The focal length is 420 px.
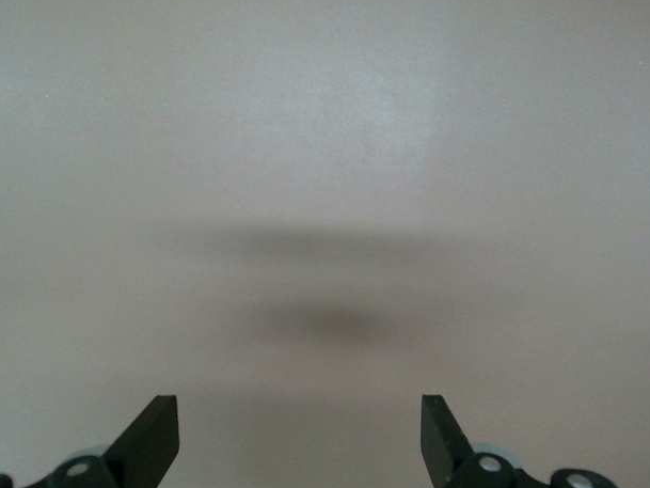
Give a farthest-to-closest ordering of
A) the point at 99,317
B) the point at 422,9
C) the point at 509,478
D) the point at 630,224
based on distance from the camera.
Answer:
the point at 99,317, the point at 630,224, the point at 422,9, the point at 509,478

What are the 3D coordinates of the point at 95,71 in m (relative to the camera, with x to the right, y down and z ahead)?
(-0.226, -0.170, 0.406)

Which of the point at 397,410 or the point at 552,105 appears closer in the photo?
the point at 552,105

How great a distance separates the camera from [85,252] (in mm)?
439

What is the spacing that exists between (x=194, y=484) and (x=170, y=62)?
0.467 meters

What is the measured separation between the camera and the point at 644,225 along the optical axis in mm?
406

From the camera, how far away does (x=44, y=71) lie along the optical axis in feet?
1.339

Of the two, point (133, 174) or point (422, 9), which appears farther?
point (133, 174)

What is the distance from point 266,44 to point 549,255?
13.73 inches

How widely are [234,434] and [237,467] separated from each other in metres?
0.043

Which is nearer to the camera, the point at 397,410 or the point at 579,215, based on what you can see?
the point at 579,215

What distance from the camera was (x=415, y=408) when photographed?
1.483 feet

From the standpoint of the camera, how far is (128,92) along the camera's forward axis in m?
0.408

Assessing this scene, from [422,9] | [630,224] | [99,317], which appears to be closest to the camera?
[422,9]

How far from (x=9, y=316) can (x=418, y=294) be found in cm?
45.0

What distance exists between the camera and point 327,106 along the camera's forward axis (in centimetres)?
40.1

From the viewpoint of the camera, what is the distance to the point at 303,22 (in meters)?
0.389

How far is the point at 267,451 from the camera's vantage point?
1.543ft

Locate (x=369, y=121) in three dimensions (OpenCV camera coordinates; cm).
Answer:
(4.4, -11.9, 40.2)

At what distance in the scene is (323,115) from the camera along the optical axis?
40.3 centimetres

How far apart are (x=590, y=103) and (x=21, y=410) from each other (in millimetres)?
692

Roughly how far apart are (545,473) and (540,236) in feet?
0.892

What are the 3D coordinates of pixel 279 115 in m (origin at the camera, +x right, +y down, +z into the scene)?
(-0.045, -0.125, 0.405)
